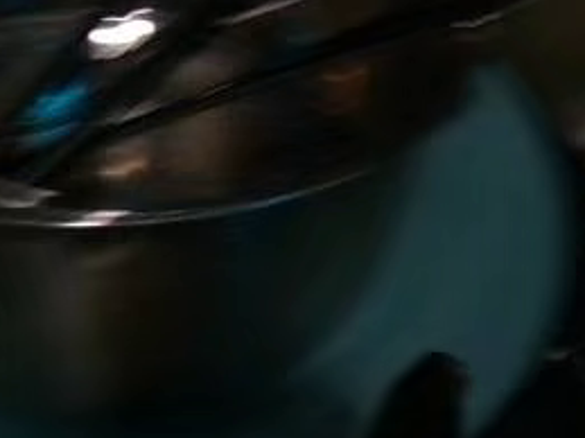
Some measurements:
[INFO] the spot at [204, 407] observed depth: 18.9 centimetres
[INFO] the spot at [86, 412]-the spot at [518, 244] closer to camera: the spot at [86, 412]
[INFO] line length the spot at [86, 412] to the spot at [141, 416]: 1.1 centimetres
[INFO] the spot at [459, 339] z-depth: 20.9 centimetres
[INFO] the spot at [516, 375] → the spot at [518, 244] length: 4.0 centimetres
